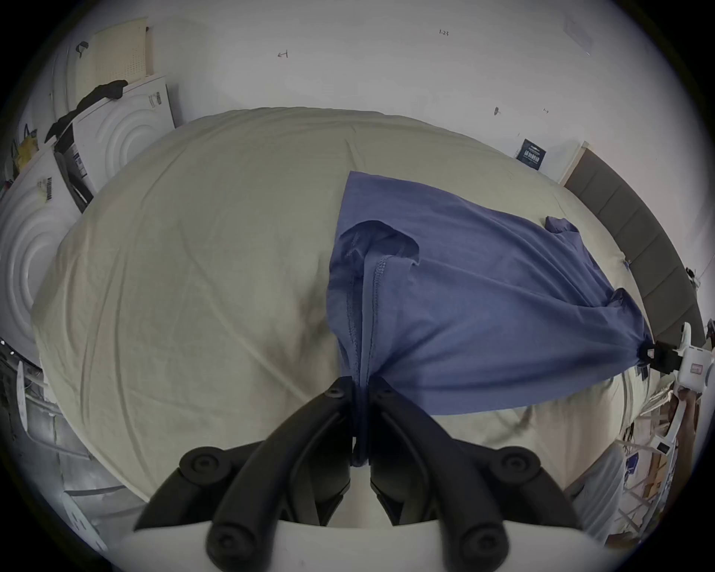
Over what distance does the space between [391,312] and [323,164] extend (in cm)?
29.6

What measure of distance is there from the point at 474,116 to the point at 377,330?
3.637 feet

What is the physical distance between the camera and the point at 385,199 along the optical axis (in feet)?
0.861

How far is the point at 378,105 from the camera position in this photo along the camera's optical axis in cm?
70.6

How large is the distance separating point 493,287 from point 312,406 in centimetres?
21.5

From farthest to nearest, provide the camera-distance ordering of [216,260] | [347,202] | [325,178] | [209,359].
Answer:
1. [325,178]
2. [347,202]
3. [216,260]
4. [209,359]

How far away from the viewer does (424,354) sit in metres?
0.160

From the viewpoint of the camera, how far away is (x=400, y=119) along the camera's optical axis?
62.4 centimetres

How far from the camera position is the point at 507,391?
151 mm

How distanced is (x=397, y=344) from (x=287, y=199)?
0.756 feet

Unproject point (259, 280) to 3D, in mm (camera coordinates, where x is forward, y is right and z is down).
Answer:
(193, -97, -6)

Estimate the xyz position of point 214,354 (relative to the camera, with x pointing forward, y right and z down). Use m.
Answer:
(0.149, -0.123, 0.058)

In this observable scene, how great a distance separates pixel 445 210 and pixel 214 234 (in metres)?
0.306

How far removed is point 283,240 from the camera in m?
0.223

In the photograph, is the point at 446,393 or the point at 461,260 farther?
the point at 461,260

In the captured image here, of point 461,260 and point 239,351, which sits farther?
point 461,260

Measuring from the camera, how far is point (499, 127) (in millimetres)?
681

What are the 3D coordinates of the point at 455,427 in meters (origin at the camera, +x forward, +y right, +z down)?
(0.139, 0.081, 0.117)

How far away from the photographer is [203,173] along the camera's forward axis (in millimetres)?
296

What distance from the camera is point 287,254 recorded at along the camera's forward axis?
21.3 cm

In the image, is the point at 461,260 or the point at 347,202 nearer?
the point at 461,260

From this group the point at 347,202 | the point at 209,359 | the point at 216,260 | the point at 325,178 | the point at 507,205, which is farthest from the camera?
the point at 507,205

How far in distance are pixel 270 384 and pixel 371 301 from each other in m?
0.105
